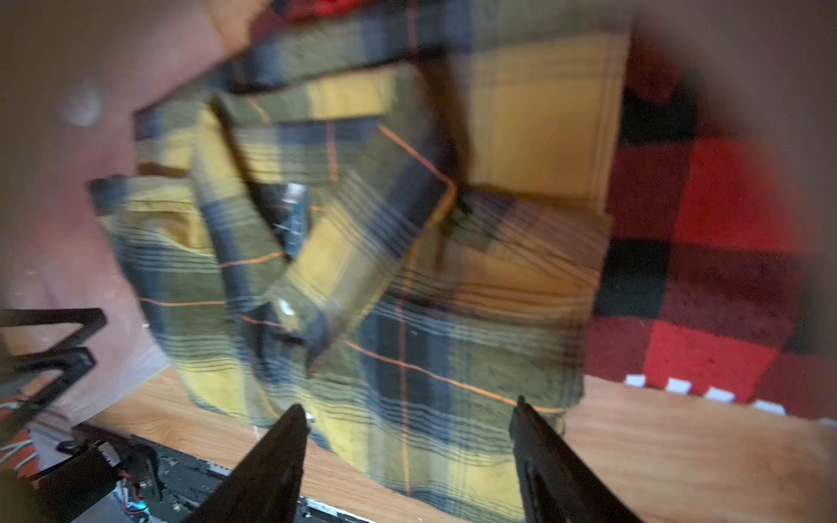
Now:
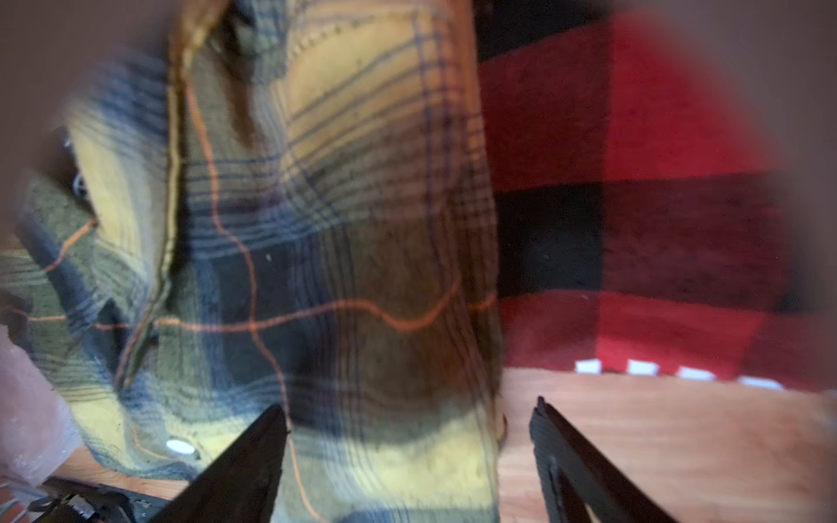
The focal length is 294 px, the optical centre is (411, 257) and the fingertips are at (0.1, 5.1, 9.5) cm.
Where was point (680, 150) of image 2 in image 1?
[730, 227]
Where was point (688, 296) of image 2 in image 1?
[722, 331]
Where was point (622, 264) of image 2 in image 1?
[676, 301]
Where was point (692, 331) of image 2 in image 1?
[722, 358]
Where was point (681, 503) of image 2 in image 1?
[694, 513]
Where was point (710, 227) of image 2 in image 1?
[745, 282]
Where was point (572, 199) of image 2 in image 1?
[646, 251]
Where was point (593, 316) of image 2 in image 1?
[646, 339]
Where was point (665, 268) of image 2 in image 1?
[708, 308]
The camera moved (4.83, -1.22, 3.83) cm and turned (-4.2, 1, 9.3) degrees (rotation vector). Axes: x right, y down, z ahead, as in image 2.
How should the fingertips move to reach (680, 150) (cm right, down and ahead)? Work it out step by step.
In image 1: (730, 227)
Lens distortion: small
With the camera's turn undone = (730, 227) rotated by (4.2, -1, -9.3) degrees = (713, 155)
Disparity in x = 713 − 680 = 33 px
Pixels from centre = 713 − 411 = 302 px
Depth = (focal length × move right − pixels from centre × move ahead) / disparity = (294 × 4.83 − 302 × 3.83) / 33 = (1420.02 − 1156.66) / 33 = 263.36 / 33 = 8.0 cm
Right of the camera ≈ 7.4 cm
Down from the camera ≈ -2.7 cm
From the fingertips = (right, down, depth) − fingertips = (7.4, -2.7, 8.0) − (0.1, 5.1, 9.5) = (7.3, -7.8, -1.5) cm
Would the fingertips close on that exact spot? no
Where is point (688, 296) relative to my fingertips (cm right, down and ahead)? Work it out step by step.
In image 1: (722, 331)
Lens distortion: small, but non-square pixels can throw off triangulation
Depth by eye ≈ 8.9 cm
Right of the camera = (x − centre x) × depth / focal length = (688 − 411) × 8.9 / 294 = 8.4 cm
Down from the camera = (y − centre y) × depth / focal length = (296 − 257) × 8.9 / 294 = 1.2 cm
From the fingertips = (right, down, depth) − fingertips = (8.4, 1.2, 8.9) − (0.1, 5.1, 9.5) = (8.3, -3.9, -0.6) cm
Would the fingertips close on that exact spot? no
